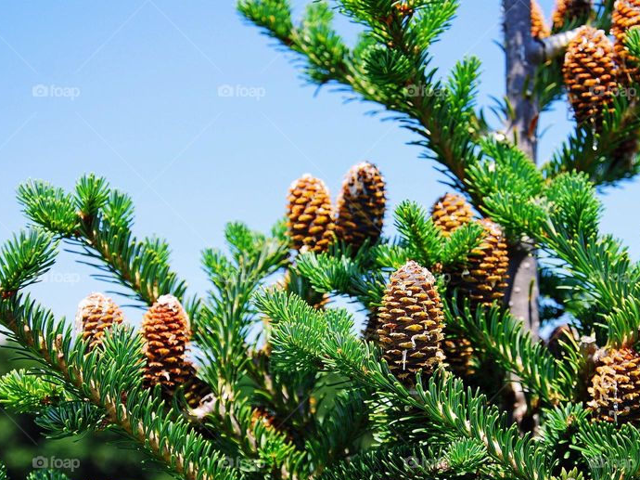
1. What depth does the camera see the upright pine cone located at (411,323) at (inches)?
30 in
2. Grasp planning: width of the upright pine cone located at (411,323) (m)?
0.05 m
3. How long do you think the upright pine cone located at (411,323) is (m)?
0.09 m
